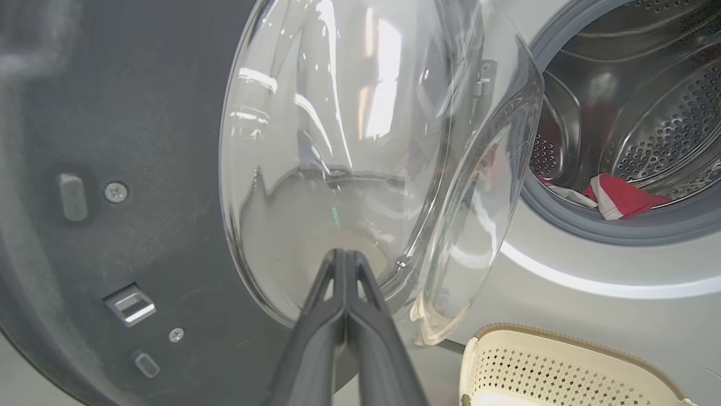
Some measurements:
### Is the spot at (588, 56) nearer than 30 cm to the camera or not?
No.

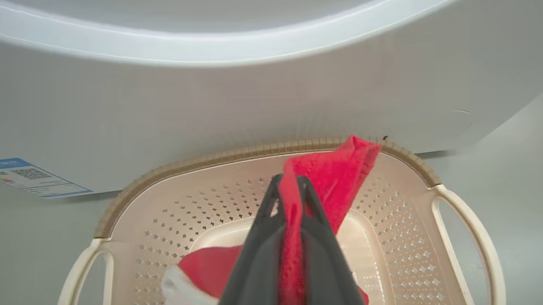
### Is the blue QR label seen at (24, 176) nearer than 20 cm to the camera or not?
No.

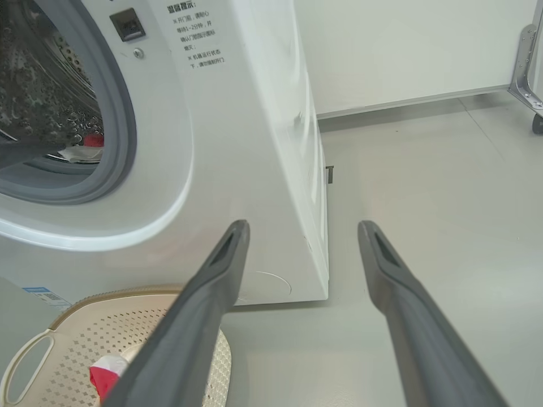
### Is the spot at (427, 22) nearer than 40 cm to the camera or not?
No.

